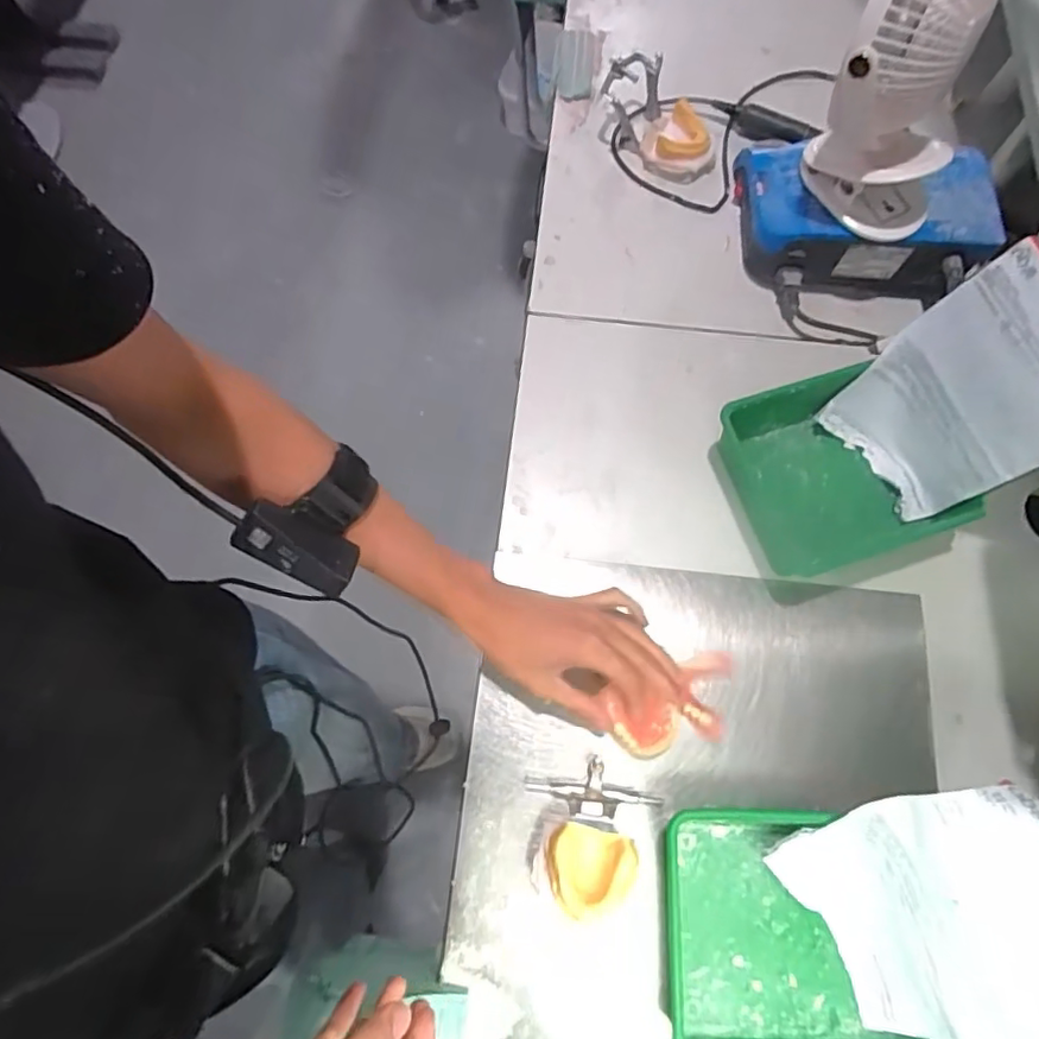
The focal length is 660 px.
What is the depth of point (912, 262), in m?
0.608
